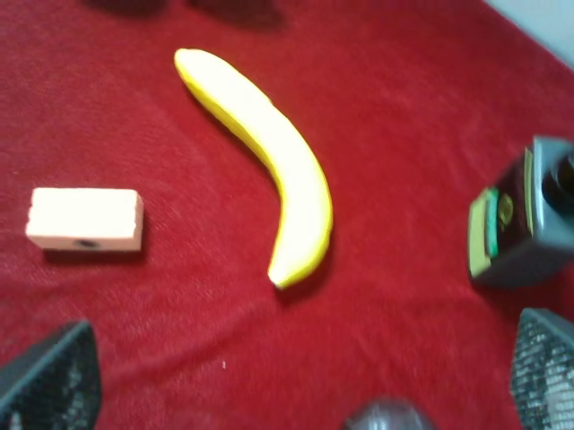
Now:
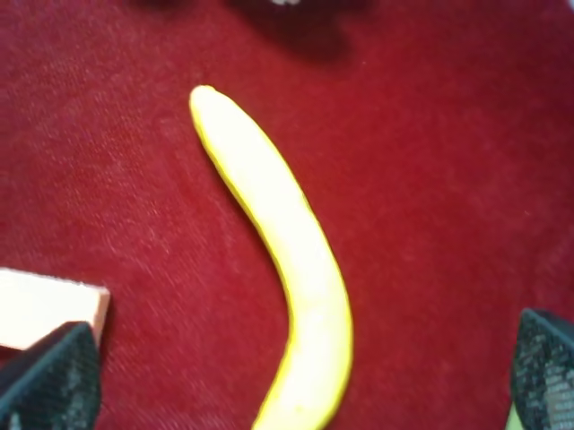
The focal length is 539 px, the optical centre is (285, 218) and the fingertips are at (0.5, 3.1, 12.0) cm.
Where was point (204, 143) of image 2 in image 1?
[192, 88]
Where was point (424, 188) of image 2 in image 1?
[361, 96]
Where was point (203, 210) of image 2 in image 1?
[201, 140]
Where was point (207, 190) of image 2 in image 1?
[202, 127]
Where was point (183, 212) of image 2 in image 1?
[186, 144]
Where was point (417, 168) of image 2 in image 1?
[352, 84]
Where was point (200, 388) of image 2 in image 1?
[224, 261]
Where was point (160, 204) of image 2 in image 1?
[168, 142]
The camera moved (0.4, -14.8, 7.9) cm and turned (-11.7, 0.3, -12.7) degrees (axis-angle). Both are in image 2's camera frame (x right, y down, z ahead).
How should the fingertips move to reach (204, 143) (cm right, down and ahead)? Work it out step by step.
Match in image 1: (192, 88)
Lens distortion: small
Corrected for the turn = (192, 88) rotated by (11.7, -0.3, 12.7) degrees = (228, -55)
Shift in y = -55 - 143 = -198 px
Pixels from centre = -55 - 218 = -273 px
Depth = (focal length · move down - pixels from centre · move ahead) / shift = (539 · (-14.8) - (-273) · 7.9) / (-198) = (-7977.2 - (-2156.7)) / (-198) = -5820.5 / (-198) = 29.4 cm
Right of the camera = (x - centre x) · depth / focal length = (204 - 285) · 29.4 / 539 = -4.4 cm
Down from the camera = (y - centre y) · depth / focal length = (143 - 218) · 29.4 / 539 = -4.1 cm
From the fingertips = (right, down, depth) - fingertips = (-4.4, -4.1, 29.4) - (0.5, 3.1, 12.0) = (-4.9, -7.2, 17.4) cm
Would closing now pinch that exact spot? no
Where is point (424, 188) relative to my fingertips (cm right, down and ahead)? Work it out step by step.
Match in image 1: (361, 96)
Lens distortion: small
Corrected for the turn = (361, 96) rotated by (11.7, -0.3, 12.7) degrees = (402, -5)
Shift in y = -5 - 188 = -193 px
Pixels from centre = -5 - 218 = -223 px
Depth = (focal length · move down - pixels from centre · move ahead) / shift = (539 · (-14.8) - (-223) · 7.9) / (-193) = (-7977.2 - (-1761.7)) / (-193) = -6215.5 / (-193) = 32.2 cm
Right of the camera = (x - centre x) · depth / focal length = (424 - 285) · 32.2 / 539 = 8.3 cm
Down from the camera = (y - centre y) · depth / focal length = (188 - 218) · 32.2 / 539 = -1.8 cm
From the fingertips = (right, down, depth) - fingertips = (8.3, -1.8, 32.2) - (0.5, 3.1, 12.0) = (7.8, -4.9, 20.2) cm
Would closing now pinch that exact spot? no
